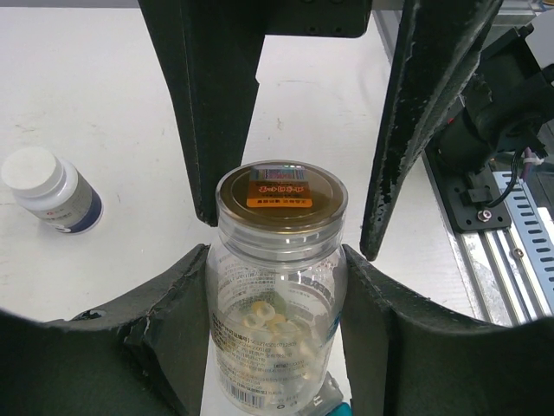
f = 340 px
depth to the spot at x=151, y=262: 12.8 in
range to the spot at x=66, y=56: 16.1 in
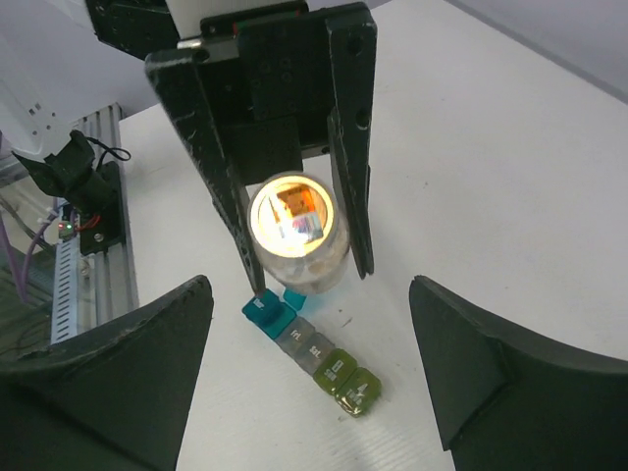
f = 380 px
depth to the spot at x=477, y=244: 17.3 in
range to the spot at x=378, y=231: 18.9 in
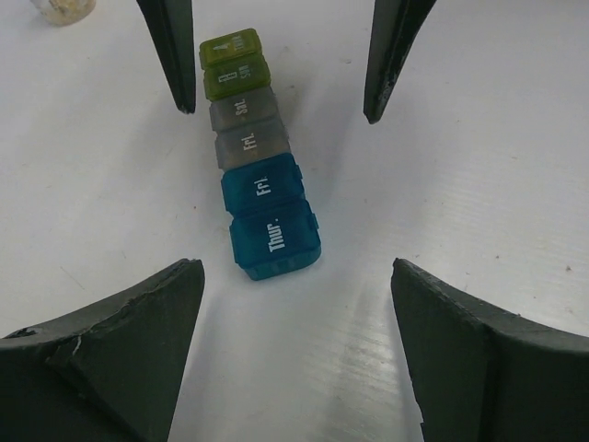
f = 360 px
depth to the spot at x=443, y=133: 8.1 in
range to the spot at x=546, y=228: 6.7 in
